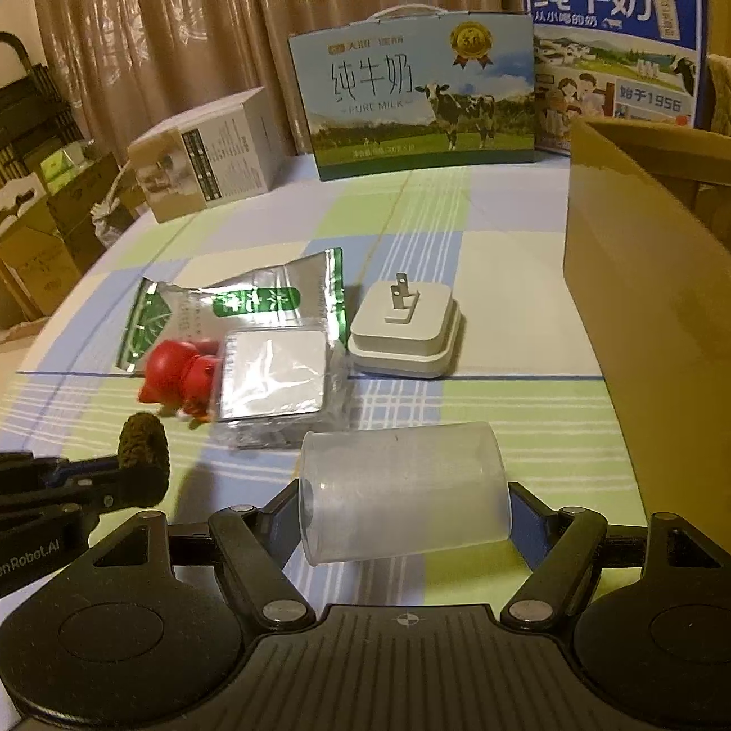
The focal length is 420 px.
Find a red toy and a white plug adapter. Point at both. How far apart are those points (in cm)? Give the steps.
Red toy: at (178, 369), depth: about 24.3 cm
White plug adapter: at (403, 328), depth: about 24.3 cm
Gap across the image: about 14.6 cm
Depth gap = 24.3 - 24.3 = 0.0 cm
Straight-line distance = sqrt(gap across the image^2 + depth gap^2) = sqrt(14.6^2 + 0.0^2) = 14.6 cm
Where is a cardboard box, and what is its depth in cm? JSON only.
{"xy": [216, 153], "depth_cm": 43.1}
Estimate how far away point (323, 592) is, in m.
0.18
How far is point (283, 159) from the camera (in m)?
0.54
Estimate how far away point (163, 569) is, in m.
0.06
